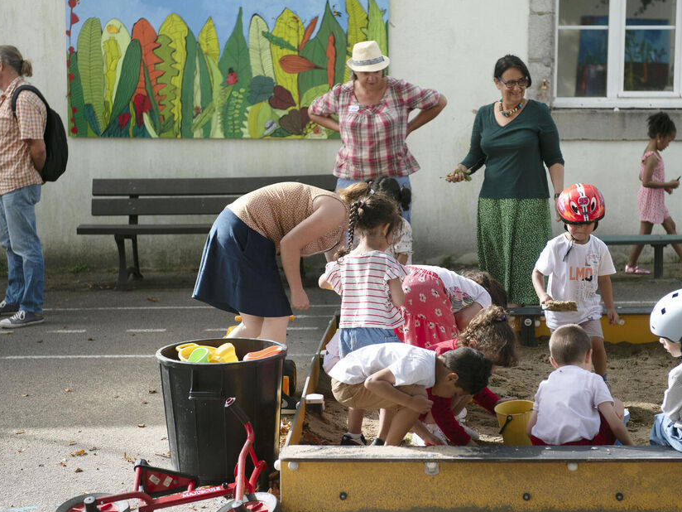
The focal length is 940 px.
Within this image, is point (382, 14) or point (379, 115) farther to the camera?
point (382, 14)

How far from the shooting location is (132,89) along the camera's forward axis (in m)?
10.0

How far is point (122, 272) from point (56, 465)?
507cm

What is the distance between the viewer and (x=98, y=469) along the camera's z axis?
14.4 ft

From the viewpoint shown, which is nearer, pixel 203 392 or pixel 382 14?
pixel 203 392

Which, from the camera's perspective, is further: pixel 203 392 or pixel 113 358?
pixel 113 358

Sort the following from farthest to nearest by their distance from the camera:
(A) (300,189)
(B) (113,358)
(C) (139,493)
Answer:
(B) (113,358), (A) (300,189), (C) (139,493)

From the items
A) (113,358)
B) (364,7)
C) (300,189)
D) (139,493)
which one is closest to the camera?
(139,493)

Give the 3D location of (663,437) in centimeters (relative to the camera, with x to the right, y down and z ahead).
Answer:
(129, 72, 374)

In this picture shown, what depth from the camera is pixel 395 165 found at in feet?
22.3

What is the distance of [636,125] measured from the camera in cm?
980

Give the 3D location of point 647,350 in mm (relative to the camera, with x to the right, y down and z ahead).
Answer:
(2051, 634, 6263)

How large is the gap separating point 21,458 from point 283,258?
1580 mm

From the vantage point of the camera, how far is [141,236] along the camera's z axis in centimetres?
1038

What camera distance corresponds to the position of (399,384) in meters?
3.90

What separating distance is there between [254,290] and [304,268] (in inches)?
196

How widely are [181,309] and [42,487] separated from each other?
4.14 meters

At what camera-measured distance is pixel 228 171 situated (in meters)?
10.2

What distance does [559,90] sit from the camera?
33.2 feet

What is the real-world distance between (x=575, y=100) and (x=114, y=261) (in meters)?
5.26

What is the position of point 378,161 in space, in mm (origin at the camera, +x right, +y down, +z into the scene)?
(270, -678, 6758)

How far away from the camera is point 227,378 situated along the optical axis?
3973 mm

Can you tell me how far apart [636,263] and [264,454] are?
6.40 m
